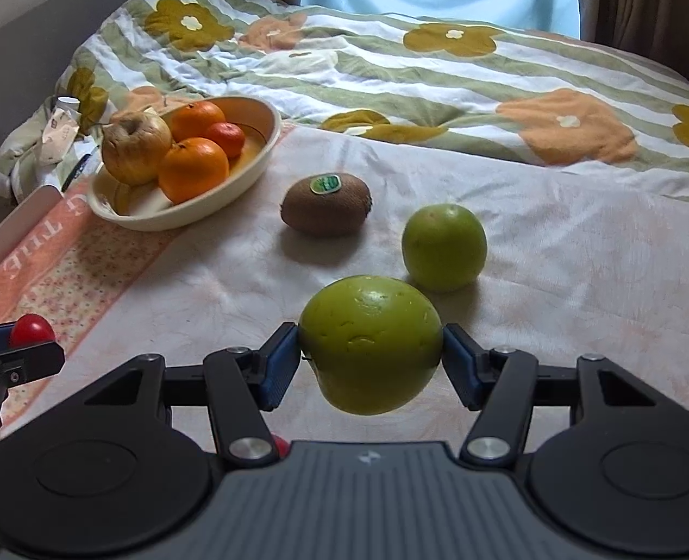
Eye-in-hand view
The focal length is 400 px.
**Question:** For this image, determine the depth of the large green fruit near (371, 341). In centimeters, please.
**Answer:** 12.2 centimeters

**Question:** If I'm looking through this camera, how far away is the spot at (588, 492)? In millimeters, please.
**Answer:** 44 millimeters

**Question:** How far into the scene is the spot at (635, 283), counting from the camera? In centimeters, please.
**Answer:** 22.3 centimeters

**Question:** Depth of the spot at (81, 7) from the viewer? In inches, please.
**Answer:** 37.3 inches

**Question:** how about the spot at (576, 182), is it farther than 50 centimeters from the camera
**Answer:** no

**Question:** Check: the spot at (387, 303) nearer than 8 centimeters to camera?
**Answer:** no

